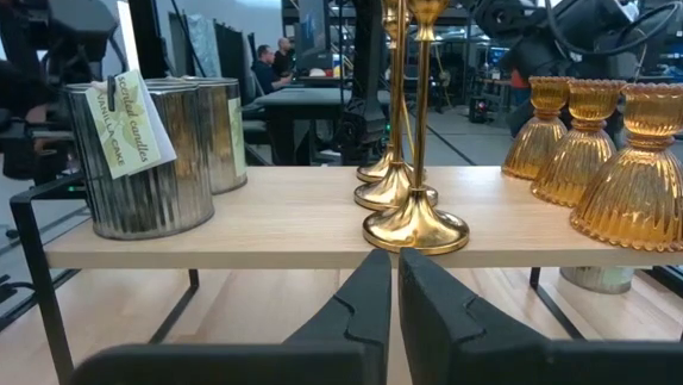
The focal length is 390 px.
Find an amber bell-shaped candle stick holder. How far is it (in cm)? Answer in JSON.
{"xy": [632, 212], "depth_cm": 23.5}
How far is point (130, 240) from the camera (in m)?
0.24
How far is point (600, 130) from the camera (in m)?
0.30
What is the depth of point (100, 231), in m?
0.24
